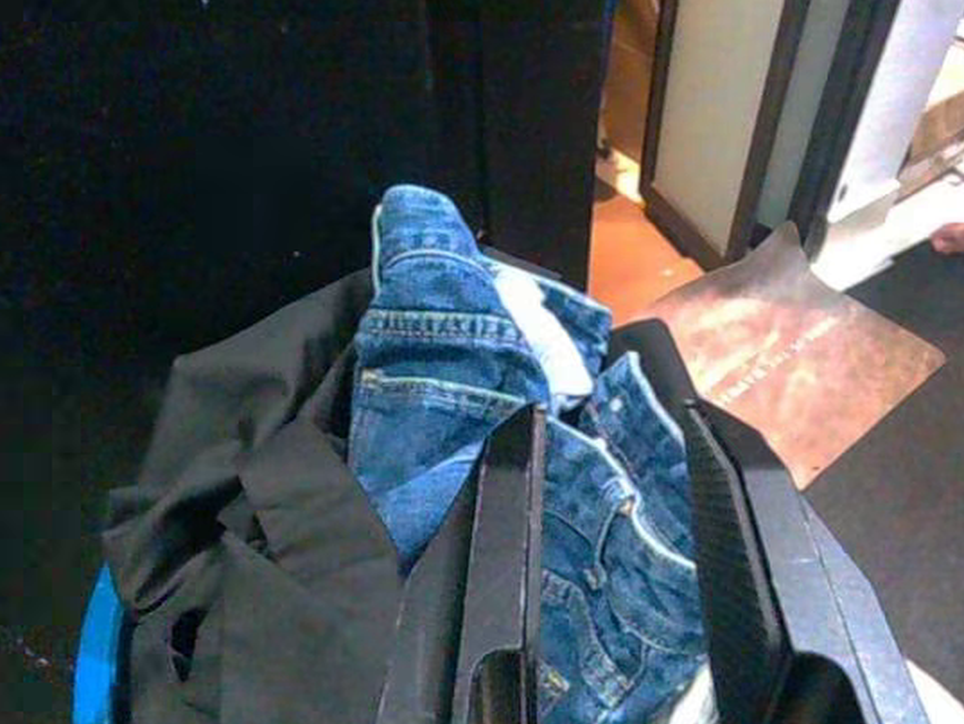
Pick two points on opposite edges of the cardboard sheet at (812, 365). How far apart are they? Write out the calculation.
True span ~ 32.8 cm
Edge pixels: (710, 271), (875, 423)
Span in pixels = sqrt((875 - 710)**2 + (423 - 271)**2) = 224 px
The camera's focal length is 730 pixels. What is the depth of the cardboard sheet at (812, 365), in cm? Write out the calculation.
Distance = focal length * true span / span in pixels = 730 * 32.8 / 224 = 106.9 cm
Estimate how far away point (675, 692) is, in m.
0.279
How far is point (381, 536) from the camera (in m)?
0.232
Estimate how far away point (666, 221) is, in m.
1.278
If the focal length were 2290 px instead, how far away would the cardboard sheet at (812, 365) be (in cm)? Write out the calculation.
Distance = focal length * true span / span in pixels = 2290 * 32.8 / 224 = 335.3 cm
